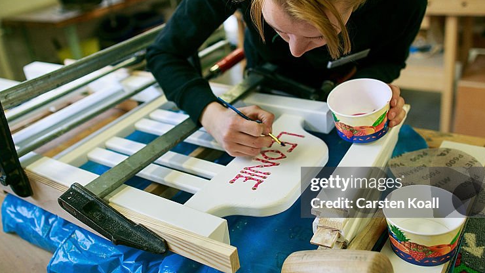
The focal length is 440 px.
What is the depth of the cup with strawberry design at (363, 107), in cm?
90.5
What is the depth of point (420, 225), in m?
0.677
